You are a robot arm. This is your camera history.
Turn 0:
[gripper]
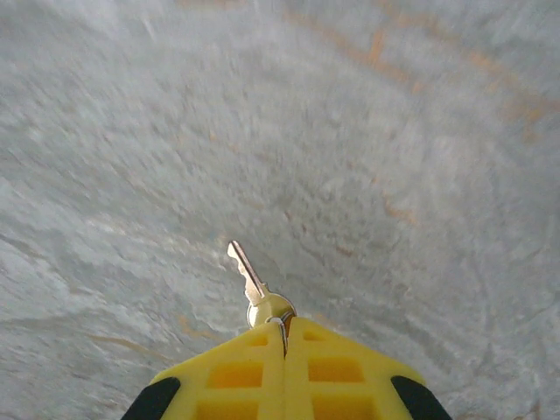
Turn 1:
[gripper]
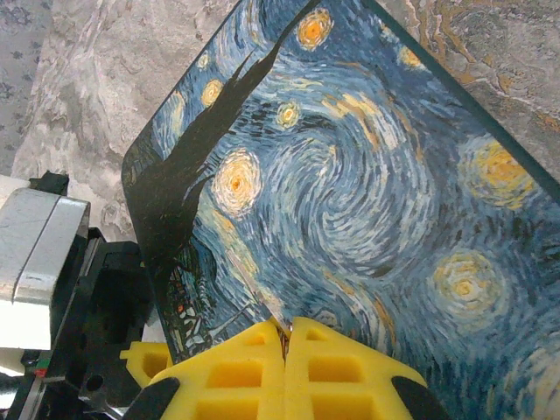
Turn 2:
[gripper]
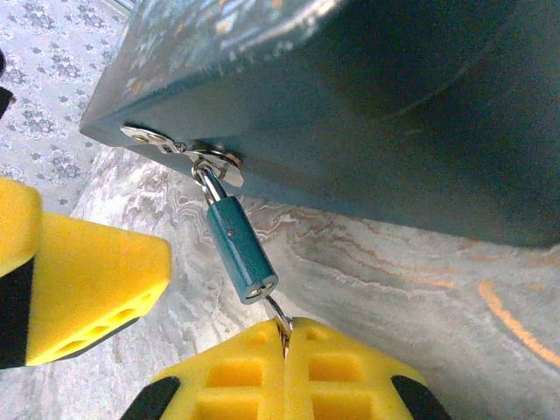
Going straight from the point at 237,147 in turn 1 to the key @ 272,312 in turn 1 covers 57 millimeters.
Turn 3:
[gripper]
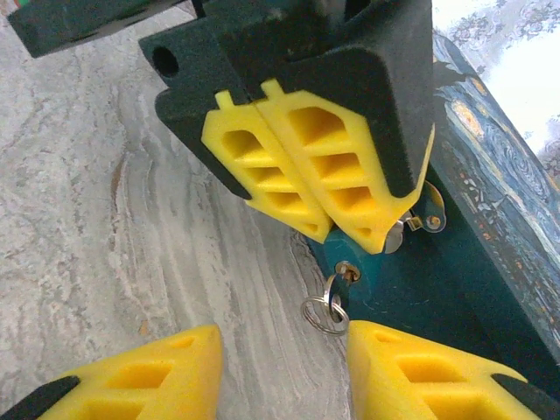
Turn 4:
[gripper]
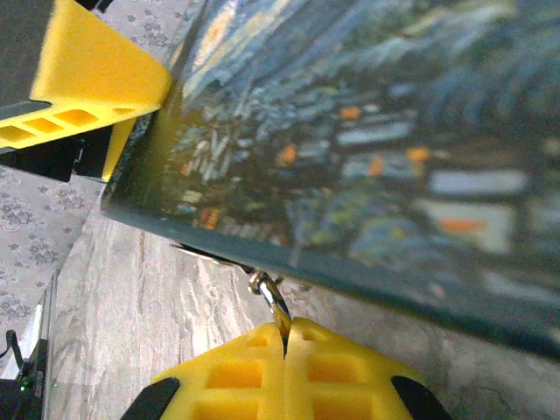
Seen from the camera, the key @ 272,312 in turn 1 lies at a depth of 100 millimeters.
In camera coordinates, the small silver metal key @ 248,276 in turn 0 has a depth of 123 millimeters.
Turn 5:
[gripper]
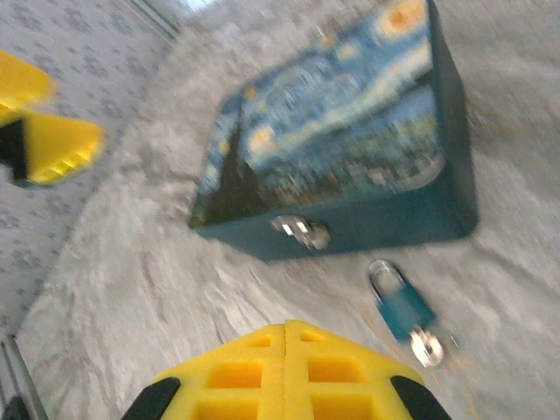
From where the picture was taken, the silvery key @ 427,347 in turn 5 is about 178 millimeters away.
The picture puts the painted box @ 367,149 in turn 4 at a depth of 33 millimeters.
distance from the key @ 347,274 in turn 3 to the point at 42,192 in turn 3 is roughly 107 millimeters
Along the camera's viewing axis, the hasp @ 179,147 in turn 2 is 97 millimeters out.
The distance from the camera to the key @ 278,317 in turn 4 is 91 millimeters.
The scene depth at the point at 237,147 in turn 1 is 119 millimeters.
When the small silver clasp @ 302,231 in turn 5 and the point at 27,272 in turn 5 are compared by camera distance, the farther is the point at 27,272 in turn 5.
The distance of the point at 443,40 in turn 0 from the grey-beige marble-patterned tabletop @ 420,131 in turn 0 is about 27 millimeters.
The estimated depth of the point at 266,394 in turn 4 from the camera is 59 millimeters.
